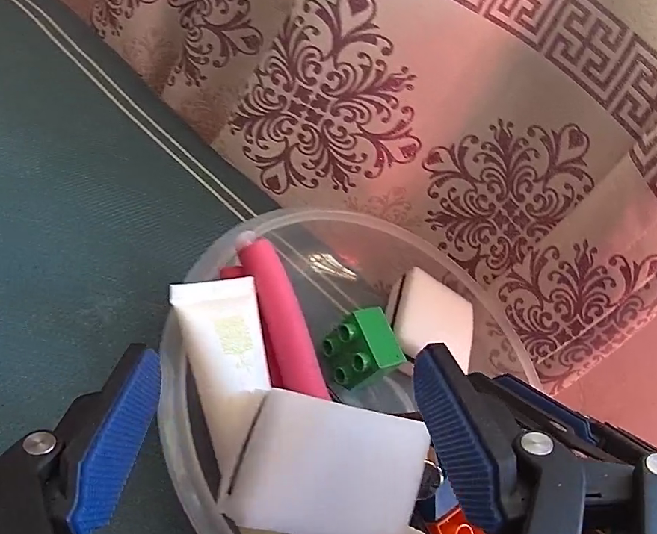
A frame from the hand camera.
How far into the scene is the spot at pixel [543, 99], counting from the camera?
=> 23.8 centimeters.
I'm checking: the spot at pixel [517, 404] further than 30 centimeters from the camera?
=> No.
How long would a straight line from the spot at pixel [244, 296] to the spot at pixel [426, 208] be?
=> 18.0 centimeters.
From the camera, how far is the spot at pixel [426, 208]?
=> 31.2 centimeters.
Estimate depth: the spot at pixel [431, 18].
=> 20.5 centimeters.
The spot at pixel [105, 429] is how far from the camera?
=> 7.7 centimeters.
